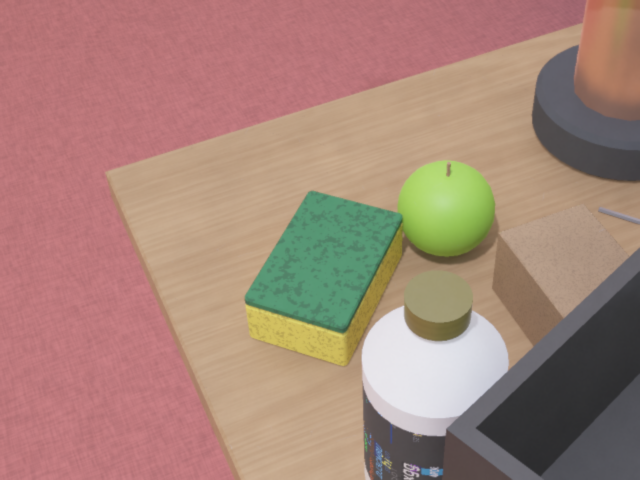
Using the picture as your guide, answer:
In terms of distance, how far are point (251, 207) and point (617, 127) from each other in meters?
0.250

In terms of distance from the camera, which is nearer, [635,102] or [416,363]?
[416,363]

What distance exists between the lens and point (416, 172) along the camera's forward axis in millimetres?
646

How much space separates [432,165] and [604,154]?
0.415 ft

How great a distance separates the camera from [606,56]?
66.9cm

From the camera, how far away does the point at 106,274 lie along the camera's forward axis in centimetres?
169.1

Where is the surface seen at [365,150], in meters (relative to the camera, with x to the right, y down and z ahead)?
(0.032, -0.064, 0.737)

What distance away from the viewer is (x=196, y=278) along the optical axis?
25.94 inches

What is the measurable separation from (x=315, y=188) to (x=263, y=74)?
4.487ft

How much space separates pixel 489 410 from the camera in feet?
1.436

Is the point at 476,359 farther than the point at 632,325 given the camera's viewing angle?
No

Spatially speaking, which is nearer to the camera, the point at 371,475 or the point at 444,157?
the point at 371,475

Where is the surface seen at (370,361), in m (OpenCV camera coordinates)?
(0.023, 0.056, 0.478)

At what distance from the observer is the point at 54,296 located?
166.3cm

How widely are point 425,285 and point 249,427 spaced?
0.172 meters

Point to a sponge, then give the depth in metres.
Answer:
[325, 277], 0.605 metres

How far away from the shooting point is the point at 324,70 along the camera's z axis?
2.044m

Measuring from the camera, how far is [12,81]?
2.064 meters
